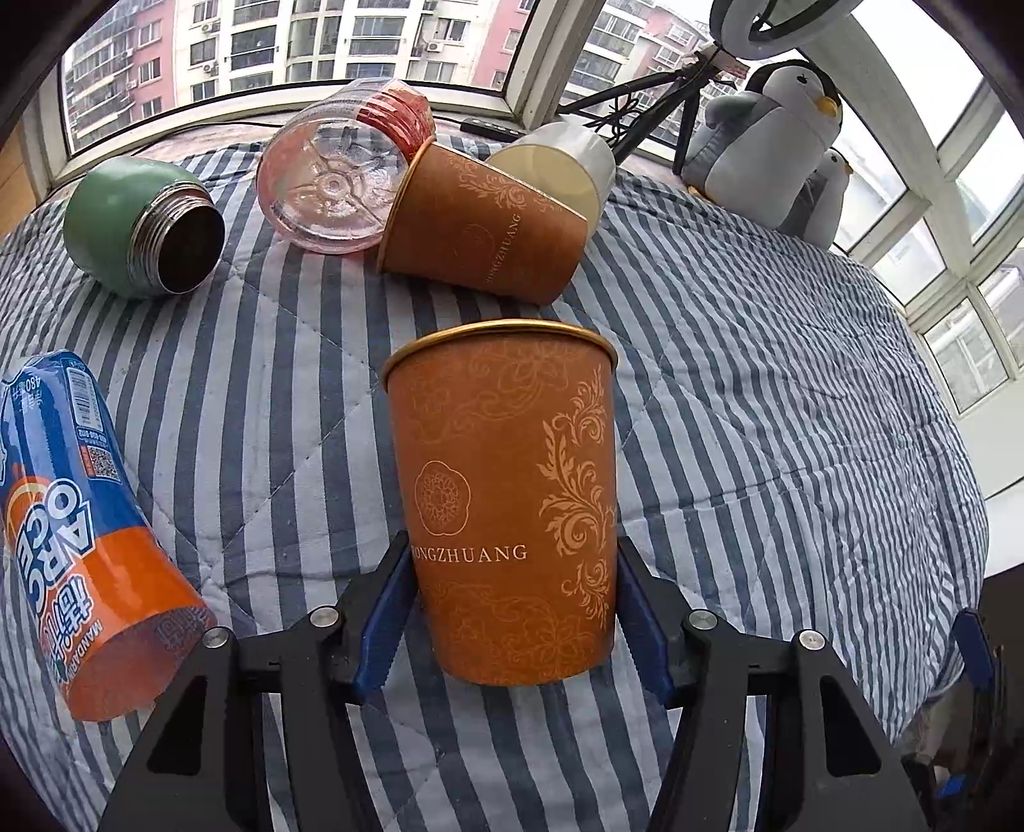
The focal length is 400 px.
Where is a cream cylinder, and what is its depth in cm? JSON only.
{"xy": [557, 166], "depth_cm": 16.4}
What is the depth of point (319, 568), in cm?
12.0
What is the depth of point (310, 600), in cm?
11.4
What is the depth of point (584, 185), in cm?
17.1
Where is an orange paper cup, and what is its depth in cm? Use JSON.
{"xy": [513, 500], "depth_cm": 8.4}
